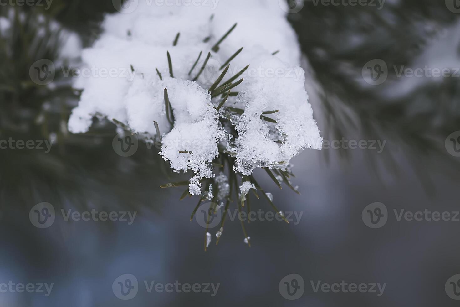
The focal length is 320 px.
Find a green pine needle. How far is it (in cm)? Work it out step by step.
Position in the image: (266, 197)
Endpoints: (249, 175), (287, 223)
Size in the image = √((287 - 249)² + (223 - 175)²) = 61 px
Physical size ≈ 2.5 cm
Distance from the camera = focal length · physical size / size in the image = 320 · 2.5 / 61 = 13.1 cm
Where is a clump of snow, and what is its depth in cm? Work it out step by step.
Position in the image: (222, 186)
Endpoints: (221, 171), (223, 198)
Size in the image = √((223 - 221)² + (198 - 171)²) = 27 px
Physical size ≈ 1.1 cm
Distance from the camera = focal length · physical size / size in the image = 320 · 1.1 / 27 = 13.0 cm
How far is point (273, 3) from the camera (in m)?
0.17
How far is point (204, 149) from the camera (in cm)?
11.8
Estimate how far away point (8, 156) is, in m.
0.17
